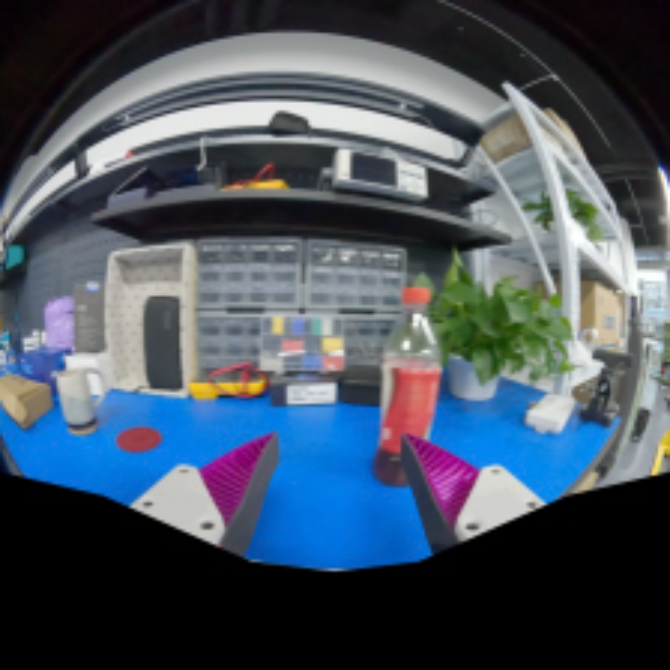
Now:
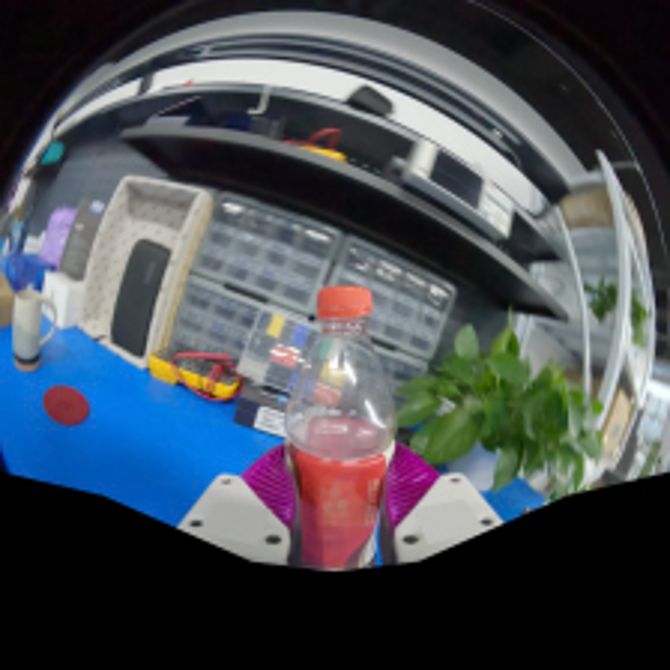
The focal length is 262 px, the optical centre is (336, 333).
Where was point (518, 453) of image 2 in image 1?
[490, 352]
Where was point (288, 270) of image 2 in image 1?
[271, 281]
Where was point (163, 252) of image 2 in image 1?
[172, 301]
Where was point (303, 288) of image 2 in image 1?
[288, 291]
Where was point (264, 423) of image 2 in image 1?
[295, 398]
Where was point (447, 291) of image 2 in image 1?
[398, 253]
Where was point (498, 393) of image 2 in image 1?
[462, 315]
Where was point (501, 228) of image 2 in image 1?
[420, 193]
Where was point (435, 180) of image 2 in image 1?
[357, 178]
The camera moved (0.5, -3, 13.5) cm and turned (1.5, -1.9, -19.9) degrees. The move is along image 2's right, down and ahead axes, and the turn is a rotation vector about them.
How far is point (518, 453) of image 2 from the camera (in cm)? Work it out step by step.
In image 1: (490, 352)
Lens distortion: too large to triangulate
Depth ≈ 27.5 cm
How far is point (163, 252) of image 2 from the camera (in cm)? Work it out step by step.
In image 1: (172, 301)
Lens distortion: too large to triangulate
Depth ≈ 37.2 cm
